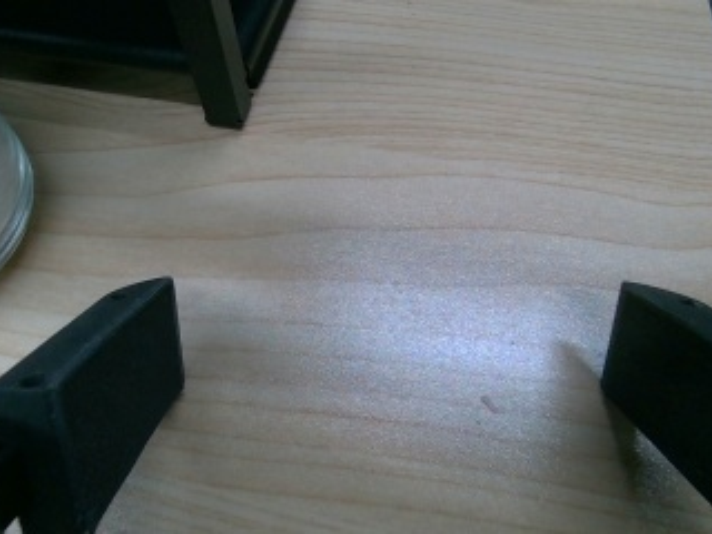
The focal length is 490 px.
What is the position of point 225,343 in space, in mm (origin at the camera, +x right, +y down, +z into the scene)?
(-20, 12, 73)

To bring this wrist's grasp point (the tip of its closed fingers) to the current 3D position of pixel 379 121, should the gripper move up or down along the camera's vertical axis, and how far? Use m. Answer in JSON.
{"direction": "up", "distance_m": 0.034}

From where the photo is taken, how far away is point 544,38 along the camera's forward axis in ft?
0.321

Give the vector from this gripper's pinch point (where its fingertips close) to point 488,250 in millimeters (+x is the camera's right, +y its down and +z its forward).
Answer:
(14, -9, -34)

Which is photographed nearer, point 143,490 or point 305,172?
point 143,490

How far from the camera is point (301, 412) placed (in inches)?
2.69

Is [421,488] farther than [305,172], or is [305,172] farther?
[305,172]

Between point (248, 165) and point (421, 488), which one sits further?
point (248, 165)

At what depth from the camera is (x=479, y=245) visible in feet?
0.258

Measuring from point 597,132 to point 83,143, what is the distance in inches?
3.74

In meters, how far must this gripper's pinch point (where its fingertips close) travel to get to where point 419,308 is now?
0.038

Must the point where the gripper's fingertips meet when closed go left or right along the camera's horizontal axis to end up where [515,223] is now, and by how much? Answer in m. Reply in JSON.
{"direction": "right", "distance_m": 0.019}

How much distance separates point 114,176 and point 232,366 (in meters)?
0.043

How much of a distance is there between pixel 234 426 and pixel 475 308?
0.129 feet

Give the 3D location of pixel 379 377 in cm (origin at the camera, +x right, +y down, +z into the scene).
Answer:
(0.3, 1.6, 7.0)

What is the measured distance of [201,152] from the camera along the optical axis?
8.8cm

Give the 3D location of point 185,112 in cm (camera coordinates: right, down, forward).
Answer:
(-3.3, -3.0, 9.2)

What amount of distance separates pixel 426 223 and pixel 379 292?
1.5 centimetres

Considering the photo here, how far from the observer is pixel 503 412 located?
0.068 meters

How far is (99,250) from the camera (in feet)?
0.263

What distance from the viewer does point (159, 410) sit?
56 mm

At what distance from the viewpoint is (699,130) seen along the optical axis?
0.287 feet

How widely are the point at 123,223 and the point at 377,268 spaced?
4.4cm

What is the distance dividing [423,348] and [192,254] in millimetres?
40

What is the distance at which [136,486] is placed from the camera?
0.065m
